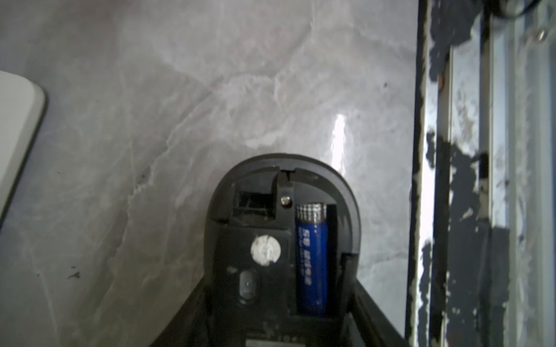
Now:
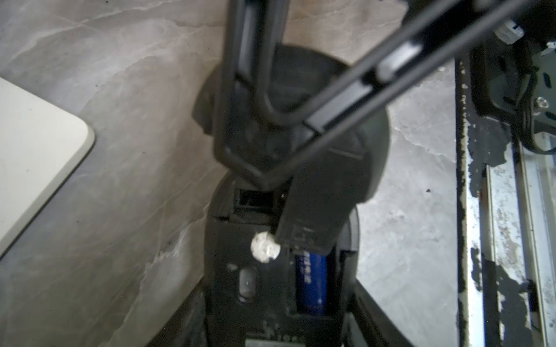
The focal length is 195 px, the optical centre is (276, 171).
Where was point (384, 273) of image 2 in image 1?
[342, 168]
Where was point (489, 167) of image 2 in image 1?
[452, 48]
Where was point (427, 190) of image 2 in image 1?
[384, 85]
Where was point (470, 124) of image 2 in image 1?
[434, 4]
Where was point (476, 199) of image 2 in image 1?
[436, 85]
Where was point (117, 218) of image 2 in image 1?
[92, 164]
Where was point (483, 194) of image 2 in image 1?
[445, 79]
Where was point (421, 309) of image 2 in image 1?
[376, 192]
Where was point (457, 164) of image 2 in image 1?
[418, 52]
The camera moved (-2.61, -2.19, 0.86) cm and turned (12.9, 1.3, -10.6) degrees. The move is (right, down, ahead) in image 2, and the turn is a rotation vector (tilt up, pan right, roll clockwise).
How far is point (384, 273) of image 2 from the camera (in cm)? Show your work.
Same point in image 1: (342, 168)
Lens distortion: small, but non-square pixels can throw off triangulation
Estimated depth ≈ 11.1 cm
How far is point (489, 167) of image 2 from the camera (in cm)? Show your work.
Same point in image 1: (452, 48)
Lens distortion: small, but non-square pixels can throw off triangulation
Estimated depth ≈ 14.2 cm
